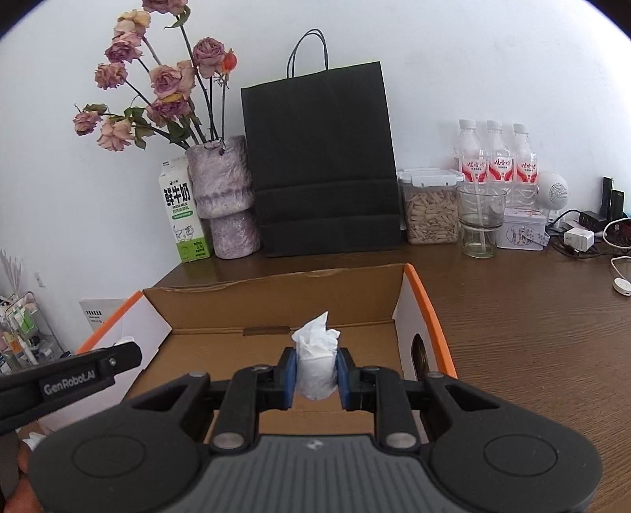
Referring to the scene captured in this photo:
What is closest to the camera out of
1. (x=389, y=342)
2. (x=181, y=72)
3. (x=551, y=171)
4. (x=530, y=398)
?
(x=530, y=398)

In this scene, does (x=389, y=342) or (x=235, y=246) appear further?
(x=235, y=246)

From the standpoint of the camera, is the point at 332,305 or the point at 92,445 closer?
the point at 92,445

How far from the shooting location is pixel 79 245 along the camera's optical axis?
835mm

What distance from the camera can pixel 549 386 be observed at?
193mm

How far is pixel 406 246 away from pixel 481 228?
0.147 metres

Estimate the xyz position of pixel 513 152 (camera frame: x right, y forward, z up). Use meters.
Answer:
(0.400, 0.451, 0.268)

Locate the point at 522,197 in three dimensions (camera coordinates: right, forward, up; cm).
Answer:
(42.4, 47.3, 18.0)

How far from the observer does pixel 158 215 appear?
71.3 centimetres

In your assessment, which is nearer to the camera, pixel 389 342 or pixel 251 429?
pixel 251 429

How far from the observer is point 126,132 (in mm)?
406

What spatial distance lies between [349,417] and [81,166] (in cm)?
104.6

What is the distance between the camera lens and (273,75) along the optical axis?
494mm

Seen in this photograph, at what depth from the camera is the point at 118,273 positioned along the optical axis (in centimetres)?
85.2

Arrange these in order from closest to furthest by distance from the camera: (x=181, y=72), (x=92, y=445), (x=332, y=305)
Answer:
1. (x=92, y=445)
2. (x=332, y=305)
3. (x=181, y=72)

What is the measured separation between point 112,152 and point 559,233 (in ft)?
3.821

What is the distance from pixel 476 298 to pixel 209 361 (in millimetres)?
338

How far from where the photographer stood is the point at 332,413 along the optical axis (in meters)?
0.230

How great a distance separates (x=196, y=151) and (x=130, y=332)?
36.1cm

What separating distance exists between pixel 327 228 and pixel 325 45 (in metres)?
0.368

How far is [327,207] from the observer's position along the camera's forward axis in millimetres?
509

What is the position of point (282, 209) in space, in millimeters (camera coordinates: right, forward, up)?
(-61, 526, 139)

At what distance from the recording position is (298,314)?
33.5cm
